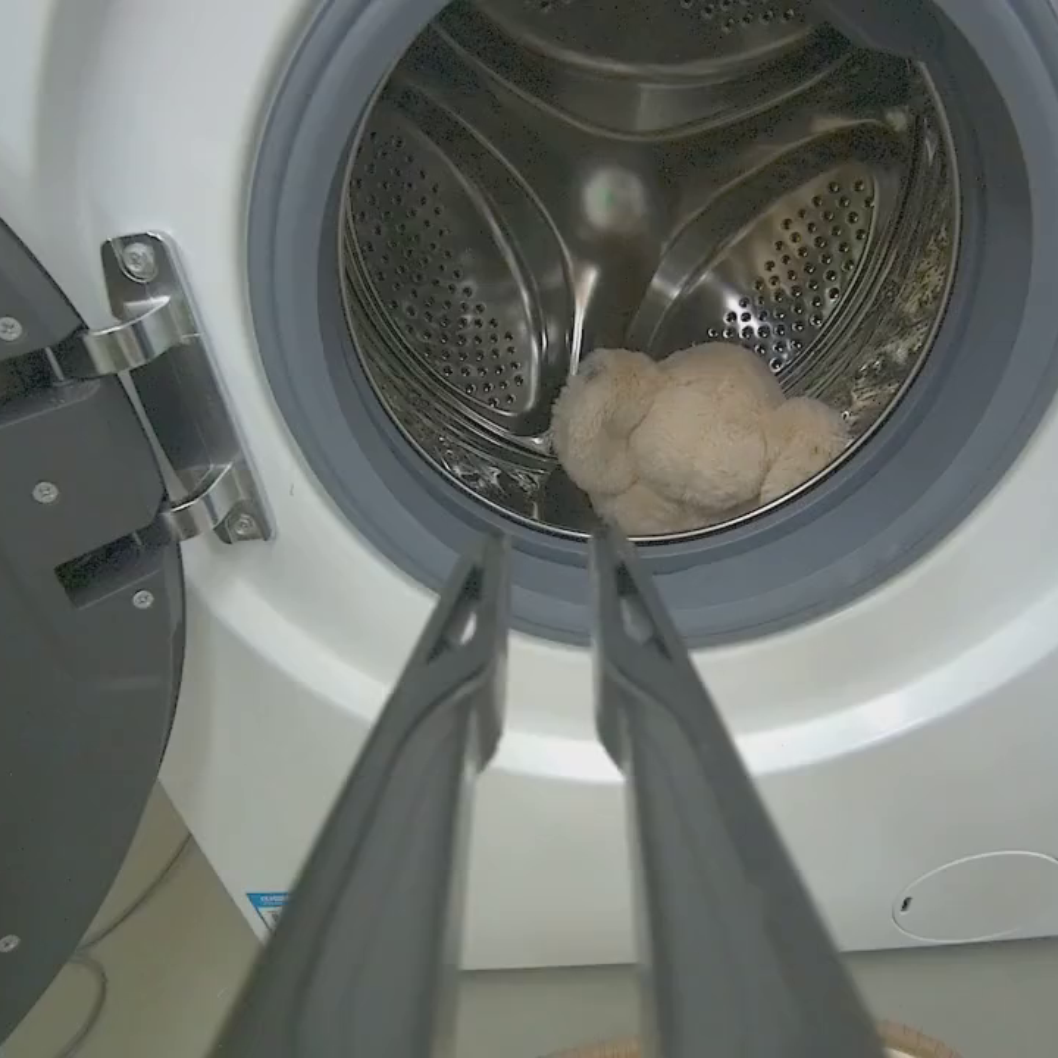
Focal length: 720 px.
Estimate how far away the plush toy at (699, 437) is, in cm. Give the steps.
Actual size ≈ 18.4 cm
Edges: (555, 447), (844, 428)
Size in pixels = √((844 − 555)² + (447 − 428)²) = 290 px
Distance from the camera = focal length × actual size ÷ size in pixels = 720 × 18.4 ÷ 290 = 45.7 cm
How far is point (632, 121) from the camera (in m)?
0.569
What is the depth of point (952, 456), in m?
0.323
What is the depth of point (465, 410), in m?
0.663
